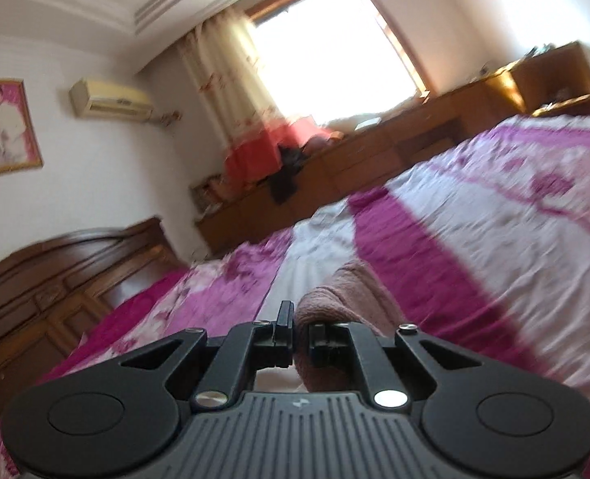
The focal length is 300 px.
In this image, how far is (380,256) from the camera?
67.0 cm

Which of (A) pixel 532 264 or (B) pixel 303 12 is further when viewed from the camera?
(B) pixel 303 12

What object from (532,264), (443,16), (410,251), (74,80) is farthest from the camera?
(443,16)

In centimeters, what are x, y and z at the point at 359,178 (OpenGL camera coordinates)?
(48.0, 45.4, -221.7)

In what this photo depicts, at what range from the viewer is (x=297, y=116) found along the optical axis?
2.501 meters

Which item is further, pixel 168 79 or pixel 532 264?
pixel 168 79

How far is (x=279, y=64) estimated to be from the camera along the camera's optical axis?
248.4 centimetres

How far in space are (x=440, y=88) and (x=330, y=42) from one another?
1086 millimetres

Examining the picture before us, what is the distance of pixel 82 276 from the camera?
125.8cm

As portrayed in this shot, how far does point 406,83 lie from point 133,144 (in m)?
2.383

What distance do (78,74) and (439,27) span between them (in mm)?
3134

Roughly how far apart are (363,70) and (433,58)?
67.5 centimetres

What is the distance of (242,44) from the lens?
7.549 ft

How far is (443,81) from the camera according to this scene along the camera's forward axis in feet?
7.330

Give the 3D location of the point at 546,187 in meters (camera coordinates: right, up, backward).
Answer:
(0.504, 0.103, -0.451)

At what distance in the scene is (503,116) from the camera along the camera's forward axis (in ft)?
5.762

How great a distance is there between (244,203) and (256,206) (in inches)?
4.37

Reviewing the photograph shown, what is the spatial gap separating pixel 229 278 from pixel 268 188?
123.7 centimetres

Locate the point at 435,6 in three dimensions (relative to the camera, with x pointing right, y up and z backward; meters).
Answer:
(1.322, 2.212, -2.022)

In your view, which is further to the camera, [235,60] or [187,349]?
[235,60]

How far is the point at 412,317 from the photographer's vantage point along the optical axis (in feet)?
1.360

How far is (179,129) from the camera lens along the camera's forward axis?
2.667m

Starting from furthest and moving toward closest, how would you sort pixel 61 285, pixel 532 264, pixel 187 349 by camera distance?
pixel 61 285
pixel 532 264
pixel 187 349
